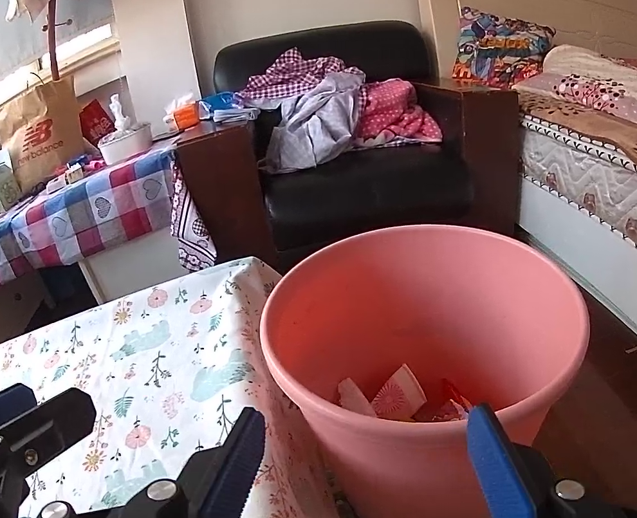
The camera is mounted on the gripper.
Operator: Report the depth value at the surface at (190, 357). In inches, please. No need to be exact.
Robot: approximately 12in
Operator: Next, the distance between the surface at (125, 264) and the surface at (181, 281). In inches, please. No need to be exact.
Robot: approximately 31in
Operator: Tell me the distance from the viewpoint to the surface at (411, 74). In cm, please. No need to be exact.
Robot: approximately 138cm
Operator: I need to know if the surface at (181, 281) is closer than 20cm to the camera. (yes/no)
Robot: no
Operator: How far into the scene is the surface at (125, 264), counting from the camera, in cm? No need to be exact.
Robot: approximately 107cm
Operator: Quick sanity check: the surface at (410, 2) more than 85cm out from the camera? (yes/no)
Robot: yes
